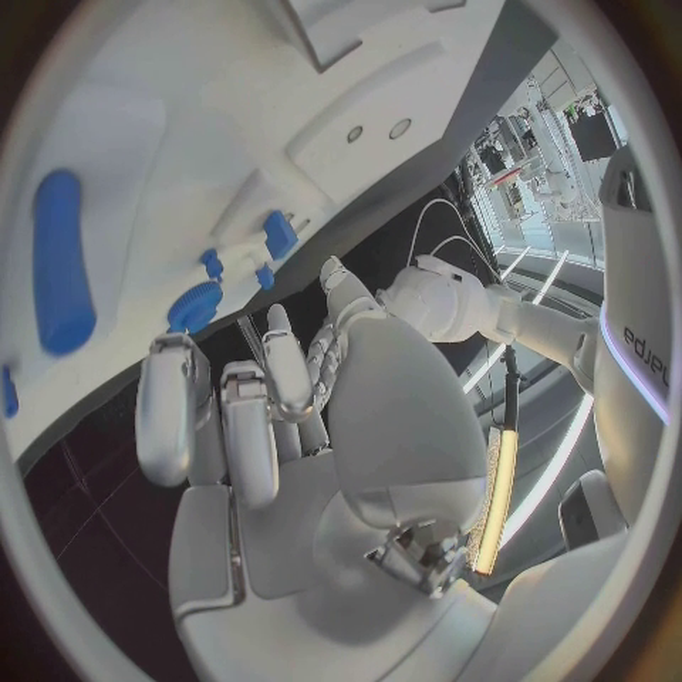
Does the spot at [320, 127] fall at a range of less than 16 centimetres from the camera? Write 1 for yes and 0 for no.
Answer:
1
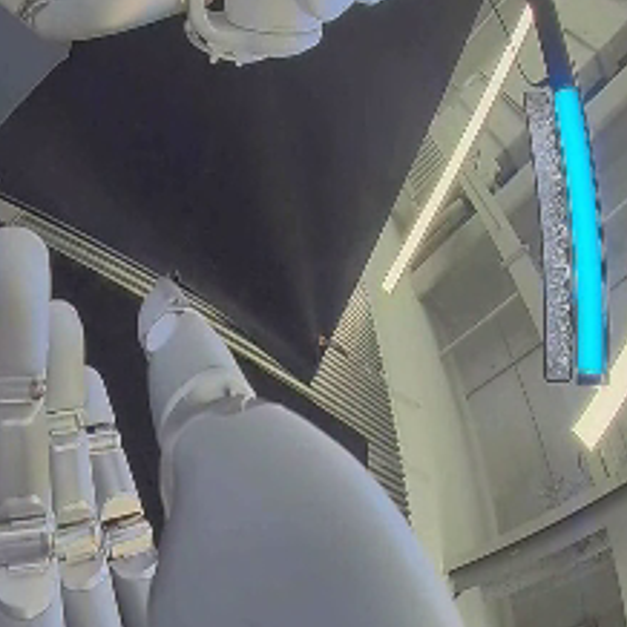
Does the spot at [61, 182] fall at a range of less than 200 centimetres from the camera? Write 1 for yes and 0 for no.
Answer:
1
